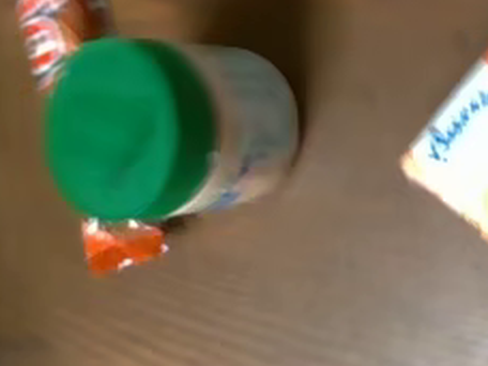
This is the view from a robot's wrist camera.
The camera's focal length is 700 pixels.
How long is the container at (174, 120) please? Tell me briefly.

Somewhere around 0.098 metres.

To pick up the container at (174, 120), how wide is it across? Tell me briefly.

About 0.060 metres across.

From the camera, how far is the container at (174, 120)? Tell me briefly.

Close to 0.228 metres.

